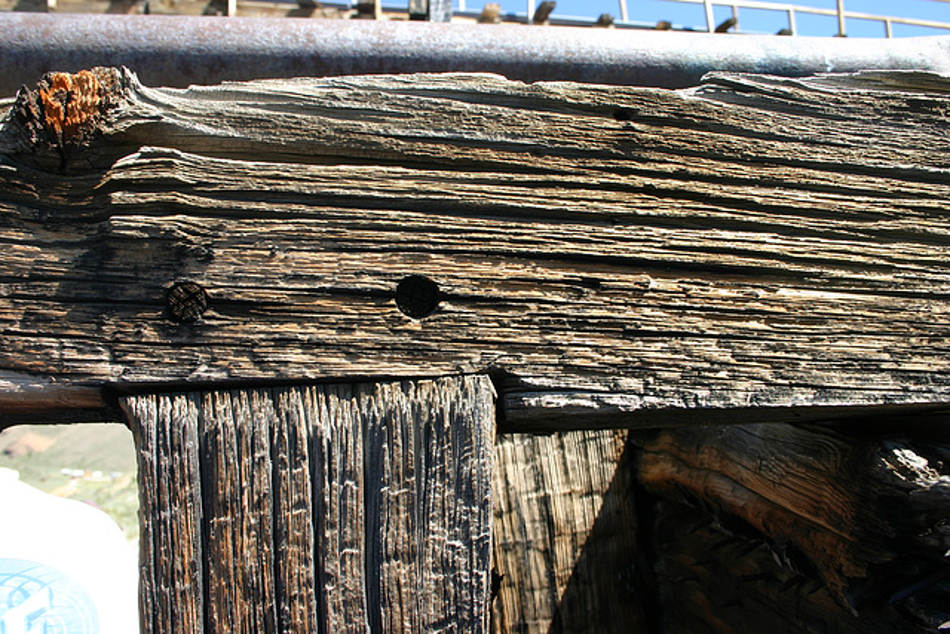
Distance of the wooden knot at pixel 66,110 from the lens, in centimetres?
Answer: roughly 52.8 centimetres
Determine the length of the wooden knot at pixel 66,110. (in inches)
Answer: roughly 2.8 inches
